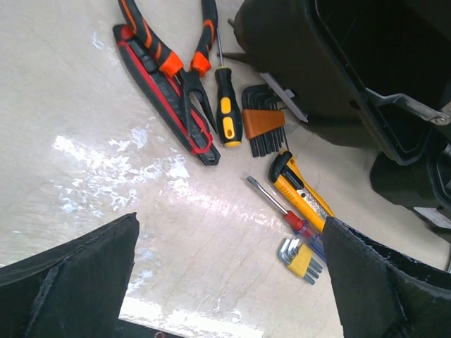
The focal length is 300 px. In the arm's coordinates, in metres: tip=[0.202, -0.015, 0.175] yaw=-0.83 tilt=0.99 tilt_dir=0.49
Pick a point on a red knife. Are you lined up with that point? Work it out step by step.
Red knife: at (162, 91)
Spot straight below the gripper: (178, 212)
Error right in the image: about -0.021 m
Error up in the image: about 0.117 m
Image right, in the arm's axes = (cos(yaw), sin(yaw)) = (cos(-0.83), sin(-0.83)) = (0.675, -0.738)
Image up, in the arm's axes = (-sin(yaw), cos(yaw)) = (0.738, 0.675)
Move = error right * image right + error up * image up = -0.021 * (0.675, -0.738) + 0.117 * (0.738, 0.675) = (0.072, 0.094) m
Goal = tip + move = (0.202, -0.015) + (0.072, 0.094) = (0.274, 0.079) m
Length of the move = sqrt(0.072^2 + 0.094^2) = 0.118 m
Lined up (within 0.02 m)? 0.118 >= 0.02, so no
